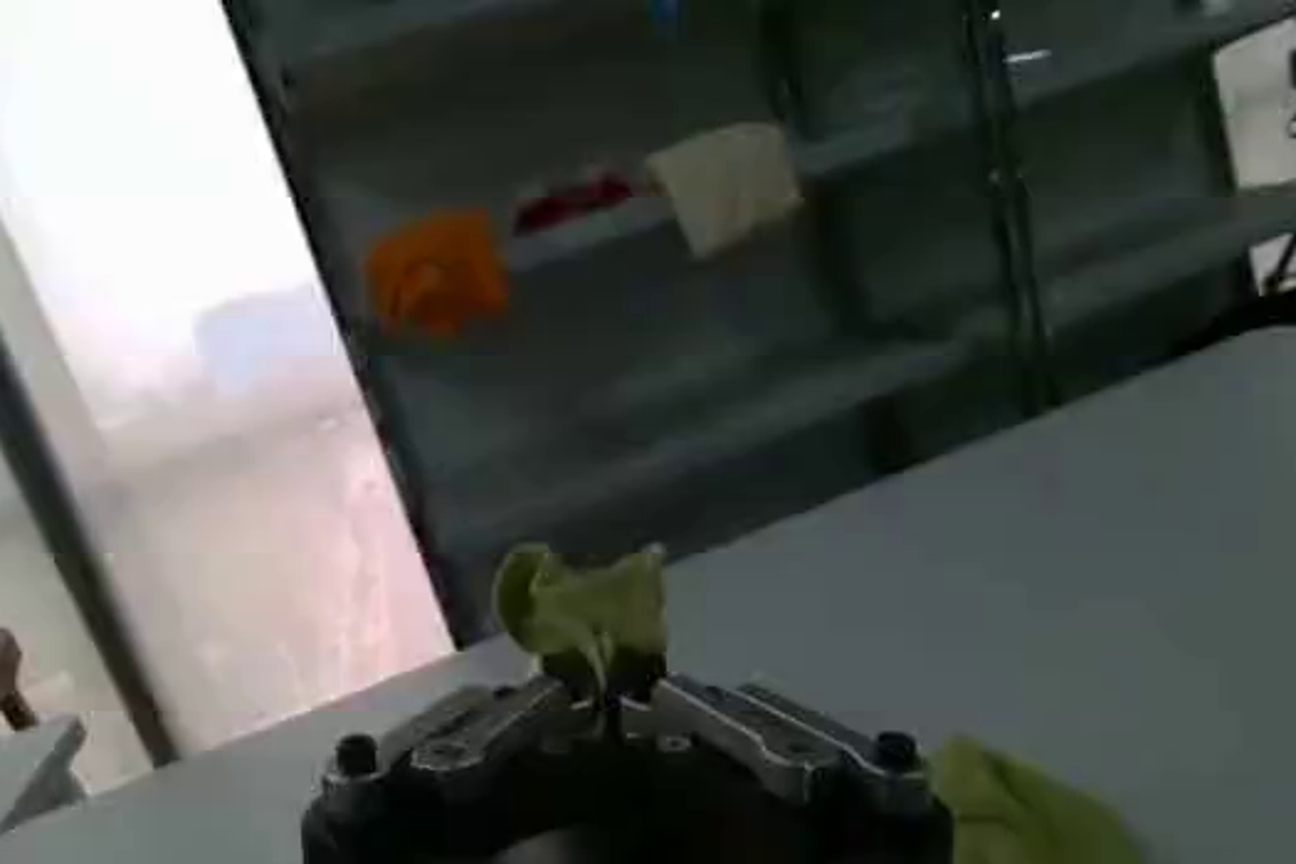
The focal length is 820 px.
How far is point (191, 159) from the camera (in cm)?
154.2
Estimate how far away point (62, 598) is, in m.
1.676
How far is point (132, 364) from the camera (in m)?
1.605
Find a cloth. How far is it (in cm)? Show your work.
Location: (726, 174)
Edge pixels: (707, 134), (756, 228)
Span in the image = sqrt((756 - 707)**2 + (228 - 134)**2) = 106 px
Real span ~ 15.3 cm
Distance = focal length * real span / span in the image = 820 * 15.3 / 106 = 118.4 cm
